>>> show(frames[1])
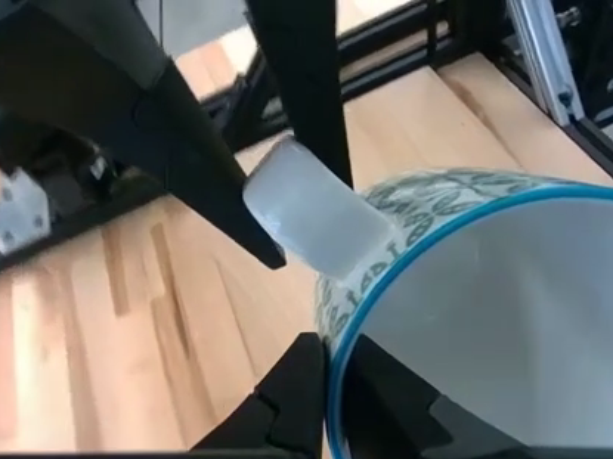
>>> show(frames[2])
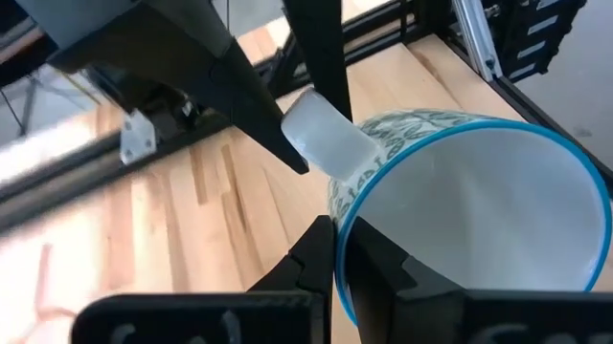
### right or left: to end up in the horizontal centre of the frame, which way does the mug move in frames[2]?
Left.

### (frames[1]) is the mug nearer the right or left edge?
Right.

